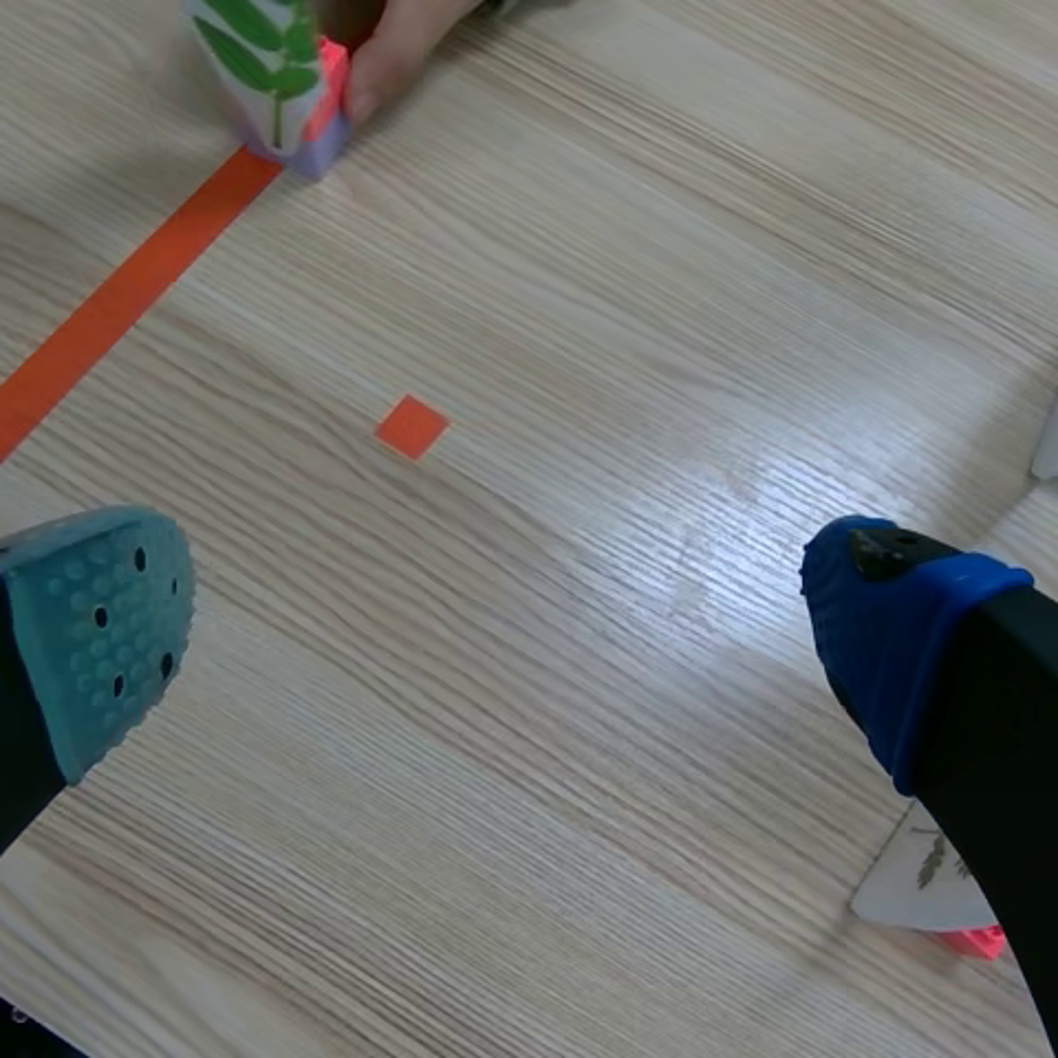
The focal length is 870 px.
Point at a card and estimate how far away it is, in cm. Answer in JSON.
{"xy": [263, 51], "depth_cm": 28.8}
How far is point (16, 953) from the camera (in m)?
0.240
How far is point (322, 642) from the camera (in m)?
0.281
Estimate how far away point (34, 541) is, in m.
0.094
